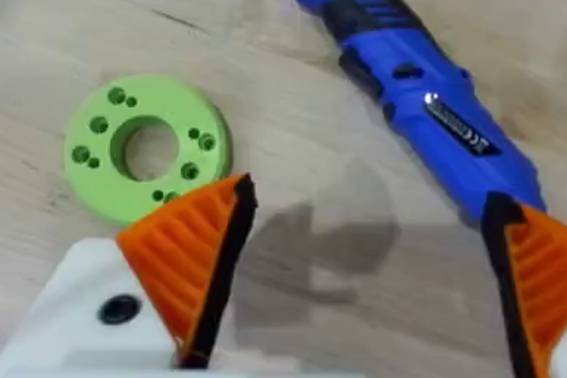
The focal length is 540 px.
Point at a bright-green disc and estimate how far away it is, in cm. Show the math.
Position in the image: (143, 99)
Edge pixels: (68, 178), (214, 105)
Size in pixels = sqrt((214 - 68)**2 + (178 - 105)**2) = 163 px
Physical size ~ 8.9 cm
Distance = focal length * physical size / size in pixels = 540 * 8.9 / 163 = 29.5 cm
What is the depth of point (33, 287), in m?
0.304
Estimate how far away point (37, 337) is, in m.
0.140
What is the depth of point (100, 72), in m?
0.326
